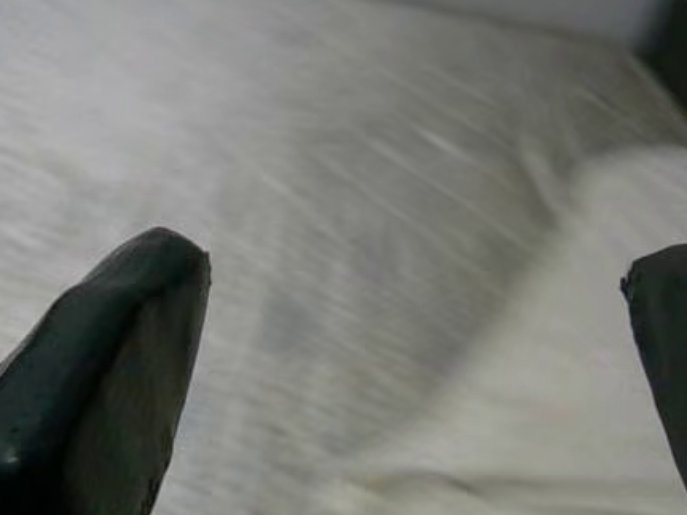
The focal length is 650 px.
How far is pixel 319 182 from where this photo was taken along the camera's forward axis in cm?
81.7

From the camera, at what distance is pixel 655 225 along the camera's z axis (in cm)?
59.2

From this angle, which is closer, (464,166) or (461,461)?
(461,461)

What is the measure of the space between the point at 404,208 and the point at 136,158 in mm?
331

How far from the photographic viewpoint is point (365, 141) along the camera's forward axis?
91.6cm

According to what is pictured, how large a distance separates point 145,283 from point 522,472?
376mm

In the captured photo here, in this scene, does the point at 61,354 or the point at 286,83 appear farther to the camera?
the point at 286,83

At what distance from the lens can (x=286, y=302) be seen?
0.65 meters

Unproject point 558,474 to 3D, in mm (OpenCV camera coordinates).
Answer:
(133, 134, 400)

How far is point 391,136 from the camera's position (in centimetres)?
93.7

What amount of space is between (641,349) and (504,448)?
343 mm

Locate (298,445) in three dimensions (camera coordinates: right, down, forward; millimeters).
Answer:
(-36, 151, 526)

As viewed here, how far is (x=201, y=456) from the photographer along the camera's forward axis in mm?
504

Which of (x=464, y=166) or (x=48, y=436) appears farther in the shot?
(x=464, y=166)

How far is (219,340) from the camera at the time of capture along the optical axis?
59.4 centimetres

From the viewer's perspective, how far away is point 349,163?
2.840 ft

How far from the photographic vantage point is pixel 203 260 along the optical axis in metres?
0.10

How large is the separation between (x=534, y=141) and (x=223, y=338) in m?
0.64

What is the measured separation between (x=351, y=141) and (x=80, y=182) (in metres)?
0.36

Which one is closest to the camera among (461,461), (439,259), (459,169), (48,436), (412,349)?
(48,436)

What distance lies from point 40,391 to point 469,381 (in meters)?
0.47

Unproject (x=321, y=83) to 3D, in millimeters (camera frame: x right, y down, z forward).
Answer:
(-36, -277, 1029)

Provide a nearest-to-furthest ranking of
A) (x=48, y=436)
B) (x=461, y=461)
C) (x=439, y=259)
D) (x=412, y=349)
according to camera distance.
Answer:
(x=48, y=436) < (x=461, y=461) < (x=412, y=349) < (x=439, y=259)
